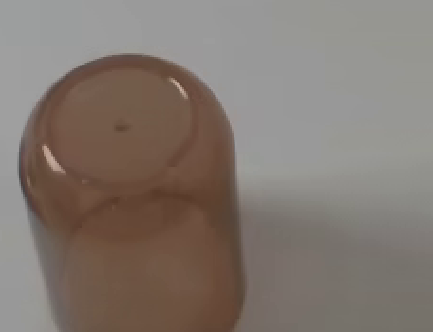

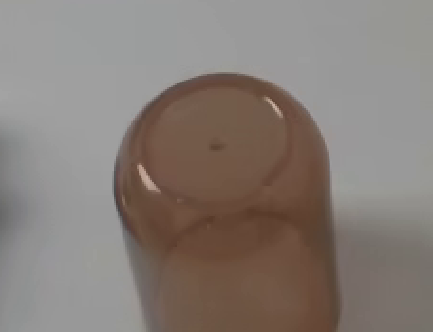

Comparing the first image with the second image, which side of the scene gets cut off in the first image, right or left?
Left
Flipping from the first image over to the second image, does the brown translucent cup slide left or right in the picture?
Right
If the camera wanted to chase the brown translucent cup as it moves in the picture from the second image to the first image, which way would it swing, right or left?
Left
